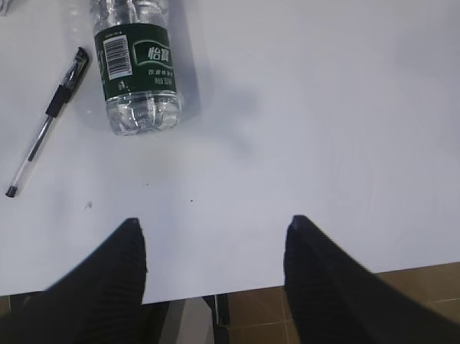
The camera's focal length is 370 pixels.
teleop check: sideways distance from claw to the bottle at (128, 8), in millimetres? Left: 61 millimetres
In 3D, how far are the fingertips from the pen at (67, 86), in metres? Approximately 0.274 metres
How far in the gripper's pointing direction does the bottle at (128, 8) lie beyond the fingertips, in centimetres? Approximately 21.8 centimetres
